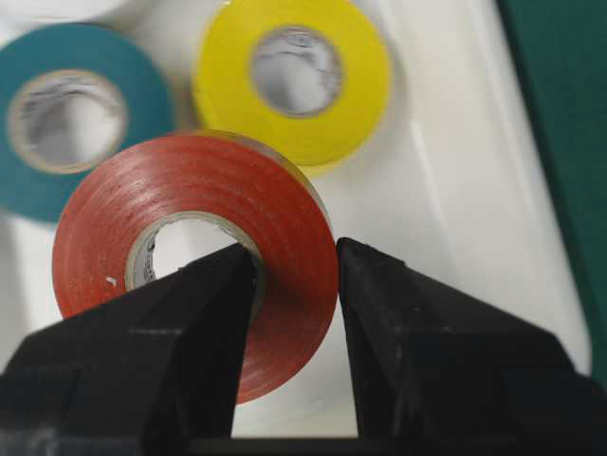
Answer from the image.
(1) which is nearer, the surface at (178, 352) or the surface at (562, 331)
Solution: Looking at the surface at (178, 352) and the surface at (562, 331), the camera sits closer to the surface at (178, 352).
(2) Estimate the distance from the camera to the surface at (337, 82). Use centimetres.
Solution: The photo places the surface at (337, 82) at a depth of 23.1 cm.
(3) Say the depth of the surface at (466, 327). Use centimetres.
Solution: The surface at (466, 327) lies at roughly 9.0 cm from the camera.
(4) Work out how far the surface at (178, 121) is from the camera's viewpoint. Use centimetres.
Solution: The camera is separated from the surface at (178, 121) by 23.2 cm.
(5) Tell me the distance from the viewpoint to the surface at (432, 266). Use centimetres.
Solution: From the viewpoint of this photo, the surface at (432, 266) is 24.2 cm away.
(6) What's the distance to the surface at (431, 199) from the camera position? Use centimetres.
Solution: Seen from the camera, the surface at (431, 199) lies at a depth of 24.6 cm.
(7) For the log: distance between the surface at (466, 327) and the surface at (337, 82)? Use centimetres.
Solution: The Euclidean distance from the surface at (466, 327) to the surface at (337, 82) measures 15.8 cm.
